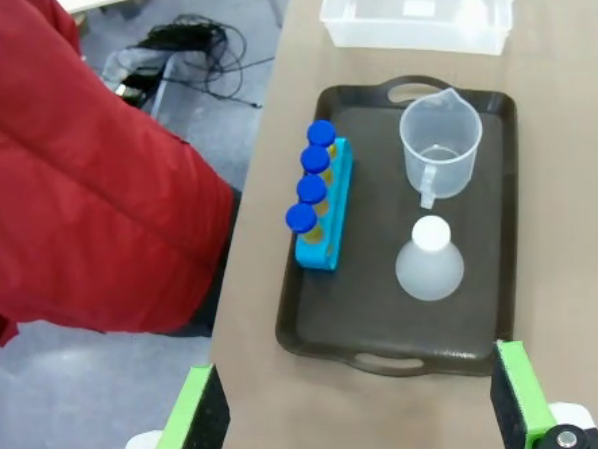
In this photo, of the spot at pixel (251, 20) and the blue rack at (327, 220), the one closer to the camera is the blue rack at (327, 220).
